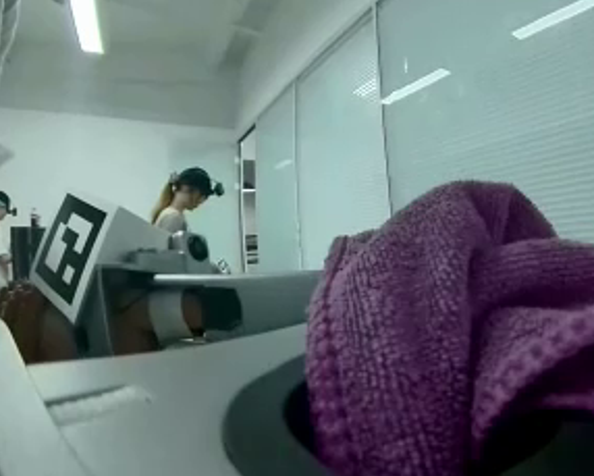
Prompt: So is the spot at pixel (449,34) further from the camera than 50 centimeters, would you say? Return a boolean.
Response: True

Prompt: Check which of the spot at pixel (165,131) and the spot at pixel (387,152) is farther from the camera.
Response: The spot at pixel (165,131)

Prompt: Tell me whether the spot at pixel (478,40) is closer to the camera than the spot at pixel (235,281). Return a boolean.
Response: False

